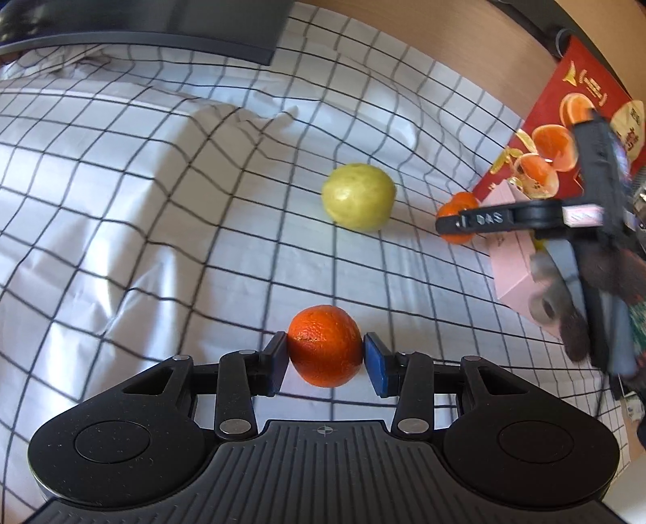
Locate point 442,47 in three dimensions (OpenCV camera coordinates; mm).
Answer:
(178, -326, 337)

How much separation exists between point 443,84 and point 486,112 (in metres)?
0.093

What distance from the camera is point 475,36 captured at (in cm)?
31.3

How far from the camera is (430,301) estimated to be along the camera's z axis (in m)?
0.261

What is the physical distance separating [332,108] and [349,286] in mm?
242

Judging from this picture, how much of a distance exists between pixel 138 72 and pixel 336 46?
286 millimetres

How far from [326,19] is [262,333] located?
0.413 meters

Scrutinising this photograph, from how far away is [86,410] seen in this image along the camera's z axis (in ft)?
0.175

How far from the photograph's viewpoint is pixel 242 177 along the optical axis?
0.887ft

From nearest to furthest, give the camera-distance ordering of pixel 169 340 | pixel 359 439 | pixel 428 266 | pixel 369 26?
pixel 359 439, pixel 169 340, pixel 428 266, pixel 369 26

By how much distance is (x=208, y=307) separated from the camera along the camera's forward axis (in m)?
0.182

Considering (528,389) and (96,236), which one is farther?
(96,236)

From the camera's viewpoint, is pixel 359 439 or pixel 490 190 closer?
pixel 359 439

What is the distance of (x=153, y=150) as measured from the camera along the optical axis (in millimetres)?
197

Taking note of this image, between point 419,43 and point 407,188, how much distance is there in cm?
23.1

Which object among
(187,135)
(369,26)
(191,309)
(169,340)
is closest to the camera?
(169,340)

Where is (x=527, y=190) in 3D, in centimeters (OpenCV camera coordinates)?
(33.0, -12.3, 39.8)

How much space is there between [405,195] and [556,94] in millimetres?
304

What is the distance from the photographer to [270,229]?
0.800 feet

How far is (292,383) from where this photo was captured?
0.566ft

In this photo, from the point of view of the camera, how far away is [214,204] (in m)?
0.235

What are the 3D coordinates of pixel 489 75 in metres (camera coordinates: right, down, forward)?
(0.265, -0.305, 0.356)

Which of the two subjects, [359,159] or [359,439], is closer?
[359,439]
